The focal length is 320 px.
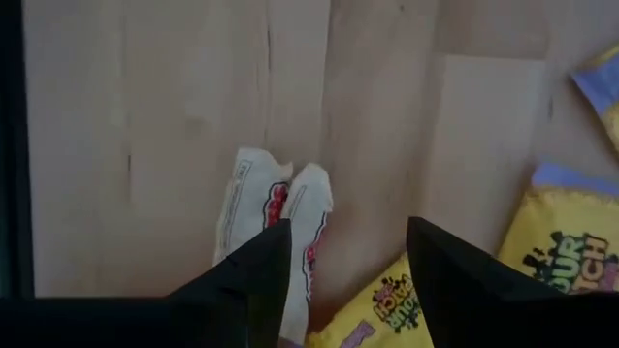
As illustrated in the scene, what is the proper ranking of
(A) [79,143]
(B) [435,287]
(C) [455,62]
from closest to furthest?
(B) [435,287], (C) [455,62], (A) [79,143]

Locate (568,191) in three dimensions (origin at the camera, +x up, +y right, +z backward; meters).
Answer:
(-0.007, 0.103, -0.123)

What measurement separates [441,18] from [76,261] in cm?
20.8

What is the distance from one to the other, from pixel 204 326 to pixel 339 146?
0.345 feet

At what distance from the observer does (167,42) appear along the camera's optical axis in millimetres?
143

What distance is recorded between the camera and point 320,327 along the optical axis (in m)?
0.149

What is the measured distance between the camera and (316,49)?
0.445 feet

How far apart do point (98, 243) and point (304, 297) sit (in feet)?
0.356

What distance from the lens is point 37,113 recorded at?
0.154 meters

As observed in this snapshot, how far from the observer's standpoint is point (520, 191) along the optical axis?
13.3 cm

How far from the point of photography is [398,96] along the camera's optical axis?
134 mm

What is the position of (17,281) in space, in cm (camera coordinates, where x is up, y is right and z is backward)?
(-5.7, -15.4, -16.6)

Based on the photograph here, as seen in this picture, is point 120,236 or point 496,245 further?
point 120,236

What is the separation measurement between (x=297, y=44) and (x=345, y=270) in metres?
0.104

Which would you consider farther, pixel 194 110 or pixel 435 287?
pixel 194 110

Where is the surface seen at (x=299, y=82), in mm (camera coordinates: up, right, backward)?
(40, -4, -138)

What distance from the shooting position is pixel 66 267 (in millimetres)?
162

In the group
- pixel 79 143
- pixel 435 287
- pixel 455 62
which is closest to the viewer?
pixel 435 287

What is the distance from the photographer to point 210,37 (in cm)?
14.0

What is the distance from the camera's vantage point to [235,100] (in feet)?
0.467

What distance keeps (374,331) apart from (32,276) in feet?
0.579

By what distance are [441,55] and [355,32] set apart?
0.122ft

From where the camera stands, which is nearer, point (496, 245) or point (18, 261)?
point (496, 245)
